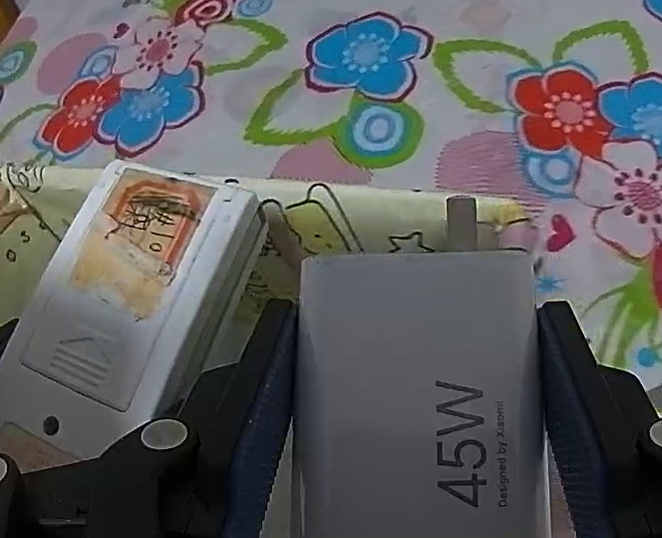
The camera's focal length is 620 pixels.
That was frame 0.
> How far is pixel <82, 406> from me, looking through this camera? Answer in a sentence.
Looking through the camera, pixel <82, 406> is about 12.5 cm away.
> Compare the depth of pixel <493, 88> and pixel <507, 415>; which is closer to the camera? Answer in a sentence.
Of pixel <493, 88> and pixel <507, 415>, the camera is closer to pixel <507, 415>.
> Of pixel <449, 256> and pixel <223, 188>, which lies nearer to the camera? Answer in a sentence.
Comparing pixel <449, 256> and pixel <223, 188>, the smaller distance from the camera belongs to pixel <449, 256>.
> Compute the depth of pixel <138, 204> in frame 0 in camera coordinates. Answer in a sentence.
The depth of pixel <138, 204> in frame 0 is 14.9 cm.
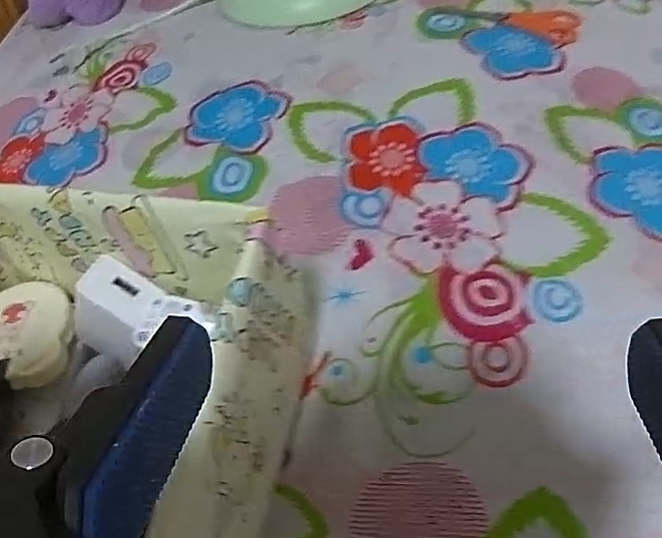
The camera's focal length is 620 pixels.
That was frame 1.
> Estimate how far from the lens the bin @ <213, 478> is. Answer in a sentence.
In this image, the depth of the bin @ <213, 478> is roughly 19.5 cm.
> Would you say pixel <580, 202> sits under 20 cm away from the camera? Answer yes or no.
No
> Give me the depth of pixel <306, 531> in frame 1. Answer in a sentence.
Seen from the camera, pixel <306, 531> in frame 1 lies at a depth of 25.9 cm.
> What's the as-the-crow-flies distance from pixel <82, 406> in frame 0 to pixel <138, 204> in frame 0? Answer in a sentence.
The Euclidean distance from pixel <82, 406> in frame 0 to pixel <138, 204> in frame 0 measures 5.2 cm.
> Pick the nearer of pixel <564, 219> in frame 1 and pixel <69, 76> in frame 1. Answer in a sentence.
In the comparison between pixel <564, 219> in frame 1 and pixel <69, 76> in frame 1, the closer to the camera is pixel <564, 219> in frame 1.
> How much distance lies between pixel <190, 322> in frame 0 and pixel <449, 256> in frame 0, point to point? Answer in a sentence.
Measured point to point, pixel <190, 322> in frame 0 and pixel <449, 256> in frame 0 are 5.8 cm apart.
